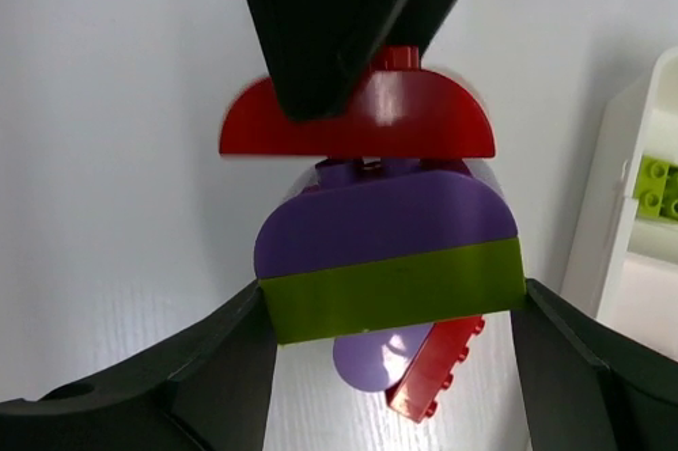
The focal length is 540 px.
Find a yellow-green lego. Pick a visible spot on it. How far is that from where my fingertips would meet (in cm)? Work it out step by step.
Where the fingertips would meet: at (396, 292), depth ≈ 14.9 cm
Yellow-green lego: at (663, 184), depth ≈ 28.6 cm
Ahead = object depth − fingertip depth = 28.6 − 14.9 = 13.7 cm
Right of the fingertips ≈ 14.1 cm
Down from the fingertips ≈ -3.8 cm
Total distance = √(ahead² + right² + down²) = √(13.7² + 14.1² + (-3.8)²) = 20.0 cm
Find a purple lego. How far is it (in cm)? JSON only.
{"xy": [371, 360], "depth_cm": 25.5}
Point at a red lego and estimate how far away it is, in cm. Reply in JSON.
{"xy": [428, 376], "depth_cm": 25.9}
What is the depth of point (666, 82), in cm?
27.8
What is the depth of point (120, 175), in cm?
27.5
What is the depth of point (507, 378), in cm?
29.5
